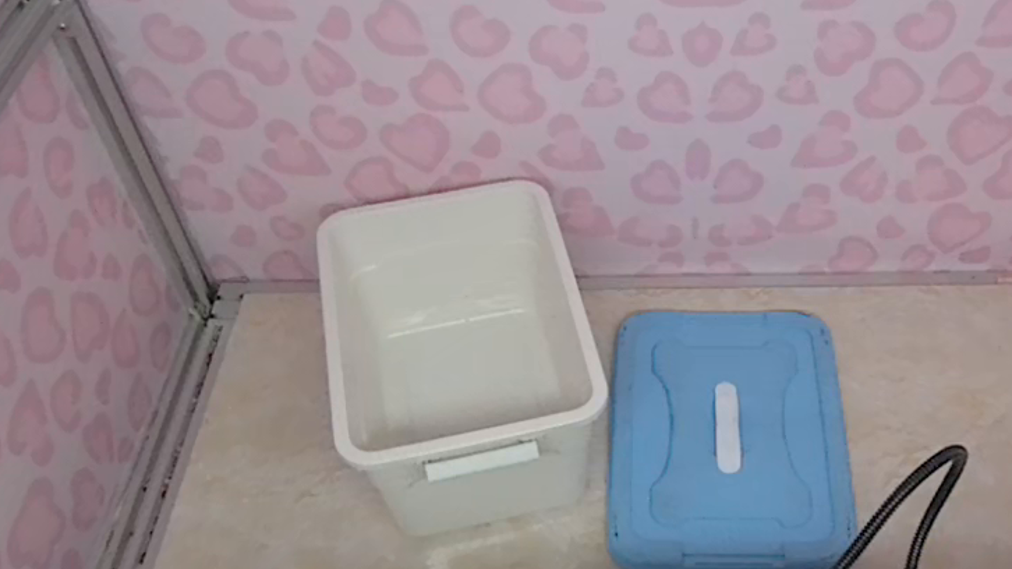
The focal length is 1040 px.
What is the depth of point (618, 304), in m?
1.222
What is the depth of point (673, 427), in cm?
108.5
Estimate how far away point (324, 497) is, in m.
1.049
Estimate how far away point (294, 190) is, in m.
1.161
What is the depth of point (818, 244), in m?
1.234
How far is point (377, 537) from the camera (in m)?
1.018
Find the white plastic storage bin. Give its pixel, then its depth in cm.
(462, 366), 115.8 cm
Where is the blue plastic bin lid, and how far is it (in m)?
(725, 428), 1.079 m
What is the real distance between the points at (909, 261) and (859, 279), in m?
0.063
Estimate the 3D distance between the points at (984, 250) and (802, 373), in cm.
29.7
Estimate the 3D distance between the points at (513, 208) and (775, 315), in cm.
32.2
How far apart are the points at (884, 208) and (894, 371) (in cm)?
18.9
